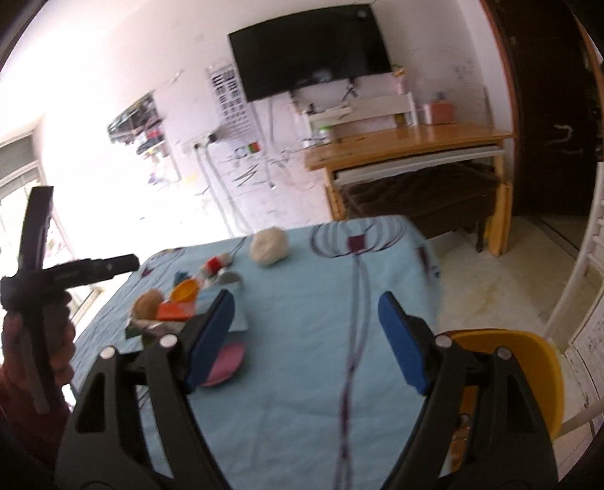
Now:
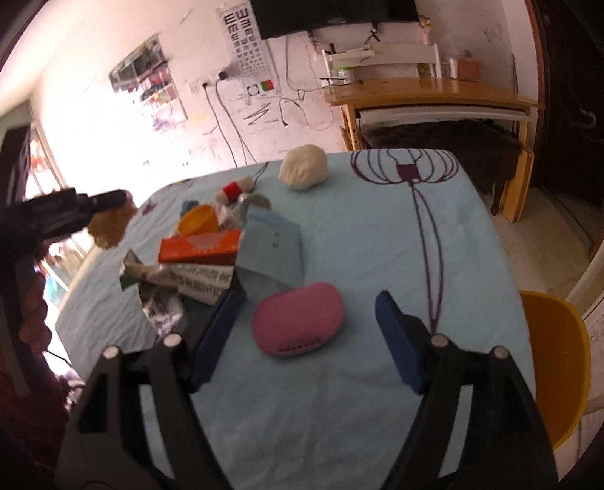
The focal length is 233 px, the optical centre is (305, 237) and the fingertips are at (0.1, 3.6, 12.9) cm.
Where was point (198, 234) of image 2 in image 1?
[186, 302]
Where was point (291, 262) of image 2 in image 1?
[253, 325]
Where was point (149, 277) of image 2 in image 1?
[149, 330]
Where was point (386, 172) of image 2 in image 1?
[338, 245]
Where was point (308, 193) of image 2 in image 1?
[272, 269]
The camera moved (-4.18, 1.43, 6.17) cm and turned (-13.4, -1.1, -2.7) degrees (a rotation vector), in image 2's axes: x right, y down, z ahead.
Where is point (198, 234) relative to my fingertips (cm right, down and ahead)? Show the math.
Same point in image 1: (186, 302)
Lens distortion: too large to triangulate
Estimated depth ≈ 18.6 cm
Right of the camera ≈ -9.3 cm
Down from the camera ≈ -0.3 cm
From the fingertips = (right, down, depth) − fingertips = (-9.3, -0.3, 18.6) − (0.1, 3.6, 12.9) = (-9.4, -3.9, 5.7) cm
Between the fingers? no
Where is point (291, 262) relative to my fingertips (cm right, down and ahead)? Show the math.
Same point in image 1: (253, 325)
Lens distortion: too large to triangulate
Estimated depth ≈ 17.3 cm
Right of the camera = (x − centre x) × depth / focal length = (291 − 305) × 17.3 / 233 = -1.0 cm
Down from the camera = (y − centre y) × depth / focal length = (262 − 237) × 17.3 / 233 = 1.9 cm
From the fingertips = (right, down, depth) − fingertips = (-1.0, 1.9, 17.3) − (0.1, 3.6, 12.9) = (-1.1, -1.7, 4.4) cm
Between the fingers? no
